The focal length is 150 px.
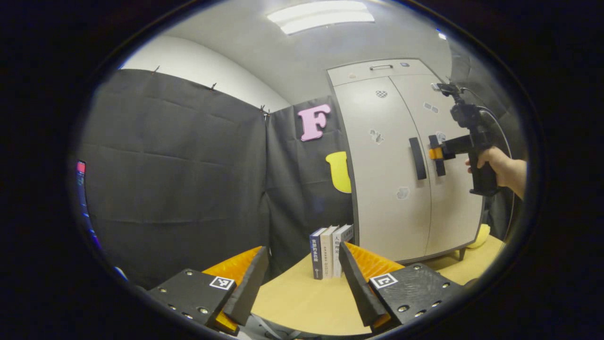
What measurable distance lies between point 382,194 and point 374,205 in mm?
48

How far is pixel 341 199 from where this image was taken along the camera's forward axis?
3.220 ft

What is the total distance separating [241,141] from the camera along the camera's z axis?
1015 millimetres

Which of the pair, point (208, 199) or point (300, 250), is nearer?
point (208, 199)

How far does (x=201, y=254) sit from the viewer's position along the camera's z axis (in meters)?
0.572

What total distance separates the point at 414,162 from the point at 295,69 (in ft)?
7.276

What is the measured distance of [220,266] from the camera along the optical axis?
86mm

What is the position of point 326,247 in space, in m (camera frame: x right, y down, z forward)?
(0.114, 0.370, 0.579)

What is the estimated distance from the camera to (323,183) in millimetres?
1049

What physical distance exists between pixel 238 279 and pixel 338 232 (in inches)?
22.91

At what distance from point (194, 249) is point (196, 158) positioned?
0.563 m

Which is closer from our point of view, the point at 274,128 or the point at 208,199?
the point at 208,199

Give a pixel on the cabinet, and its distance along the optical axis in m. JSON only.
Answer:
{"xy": [391, 198], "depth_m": 0.414}

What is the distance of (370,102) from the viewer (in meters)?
0.460

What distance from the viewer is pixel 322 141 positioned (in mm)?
1094

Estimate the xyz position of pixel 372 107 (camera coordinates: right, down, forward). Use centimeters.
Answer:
(26.0, -26.5, 45.6)

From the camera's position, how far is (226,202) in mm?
813

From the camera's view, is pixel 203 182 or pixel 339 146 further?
pixel 339 146

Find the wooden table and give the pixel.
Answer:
(302, 302)
